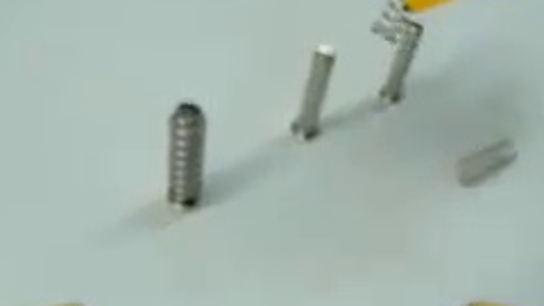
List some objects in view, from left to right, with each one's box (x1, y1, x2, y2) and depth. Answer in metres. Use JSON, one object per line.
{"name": "metal cylinder", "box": [168, 102, 206, 209], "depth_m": 0.198}
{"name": "metal cylinder", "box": [290, 45, 335, 141], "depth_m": 0.277}
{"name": "metal cylinder", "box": [379, 23, 422, 104], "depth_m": 0.321}
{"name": "metal cylinder", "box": [458, 138, 517, 186], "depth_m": 0.270}

